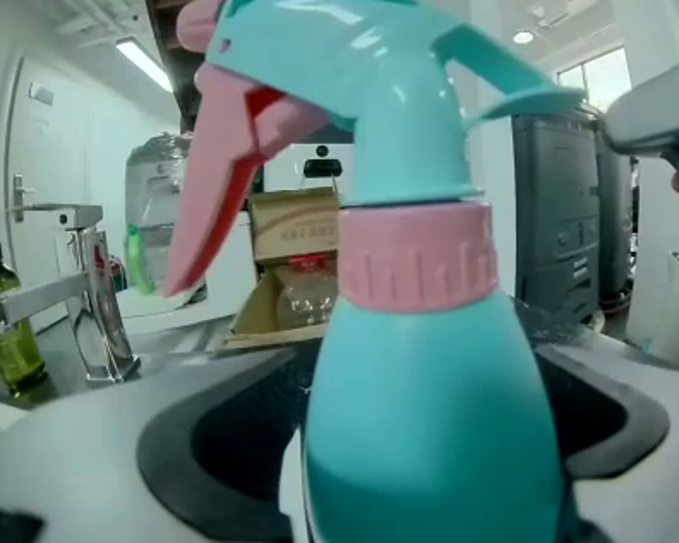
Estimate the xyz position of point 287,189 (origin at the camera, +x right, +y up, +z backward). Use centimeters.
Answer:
(-23.4, 34.4, -110.8)

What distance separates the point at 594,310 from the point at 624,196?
65.4 centimetres

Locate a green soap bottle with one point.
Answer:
(18, 357)

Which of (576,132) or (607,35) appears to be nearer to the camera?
(576,132)

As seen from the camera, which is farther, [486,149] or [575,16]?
[575,16]

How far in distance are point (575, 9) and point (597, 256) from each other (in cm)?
649.4

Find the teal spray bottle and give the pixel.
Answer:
(424, 477)

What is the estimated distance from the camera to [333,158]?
1.079 metres

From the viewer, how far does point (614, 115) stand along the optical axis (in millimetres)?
59

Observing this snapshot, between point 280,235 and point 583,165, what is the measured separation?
1.152 m

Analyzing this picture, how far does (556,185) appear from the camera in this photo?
0.610 m

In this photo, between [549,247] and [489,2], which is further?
[549,247]

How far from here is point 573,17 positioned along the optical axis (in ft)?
7.562

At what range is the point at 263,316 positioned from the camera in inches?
30.08

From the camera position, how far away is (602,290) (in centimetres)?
89.1

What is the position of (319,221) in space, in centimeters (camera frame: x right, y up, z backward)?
(-7.3, 17.3, -92.4)

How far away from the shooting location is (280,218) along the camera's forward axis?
93.0 centimetres

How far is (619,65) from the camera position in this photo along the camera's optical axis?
233.3 cm

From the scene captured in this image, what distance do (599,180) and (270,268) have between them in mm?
1570
